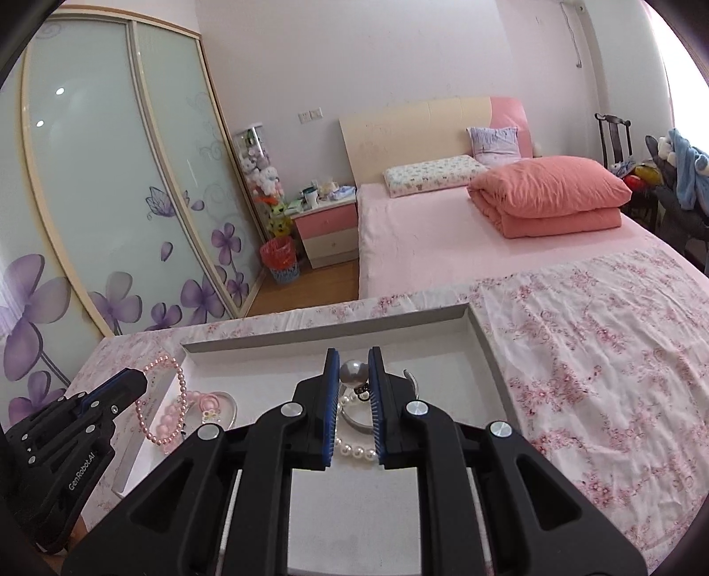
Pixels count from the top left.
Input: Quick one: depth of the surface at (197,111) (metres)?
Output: 1.401 m
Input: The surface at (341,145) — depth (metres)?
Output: 1.872 m
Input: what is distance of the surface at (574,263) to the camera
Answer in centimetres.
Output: 27.6 cm
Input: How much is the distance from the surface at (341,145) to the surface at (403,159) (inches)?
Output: 18.7 in
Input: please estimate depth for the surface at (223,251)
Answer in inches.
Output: 64.9 in
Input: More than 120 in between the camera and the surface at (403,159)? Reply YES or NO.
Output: NO
